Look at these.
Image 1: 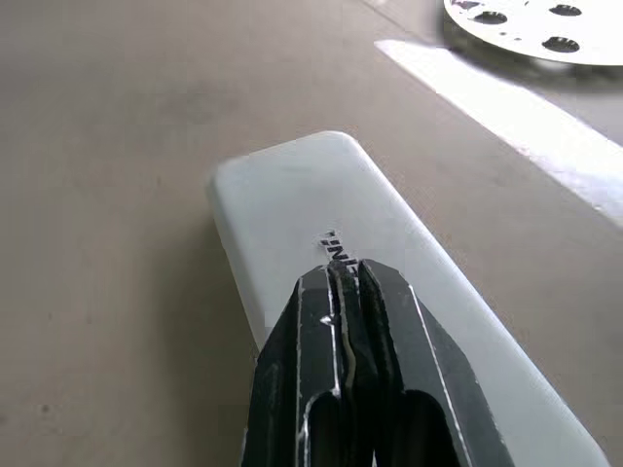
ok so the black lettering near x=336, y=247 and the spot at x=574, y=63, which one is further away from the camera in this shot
the spot at x=574, y=63
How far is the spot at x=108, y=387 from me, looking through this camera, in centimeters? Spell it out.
fifteen centimetres
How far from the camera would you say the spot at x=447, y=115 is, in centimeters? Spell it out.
twenty-four centimetres
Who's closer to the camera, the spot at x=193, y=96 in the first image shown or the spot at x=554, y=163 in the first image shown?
the spot at x=554, y=163 in the first image shown
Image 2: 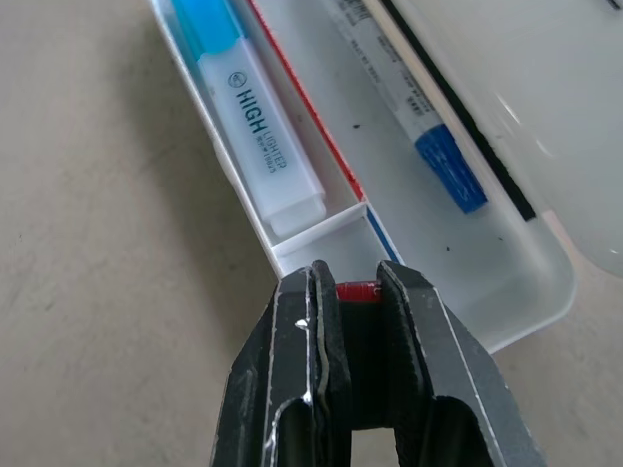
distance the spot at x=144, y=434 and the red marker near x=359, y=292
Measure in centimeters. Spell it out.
eleven centimetres
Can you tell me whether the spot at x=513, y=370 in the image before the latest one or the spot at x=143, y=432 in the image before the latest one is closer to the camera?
the spot at x=513, y=370 in the image before the latest one
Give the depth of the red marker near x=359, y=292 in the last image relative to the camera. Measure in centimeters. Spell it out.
nine centimetres
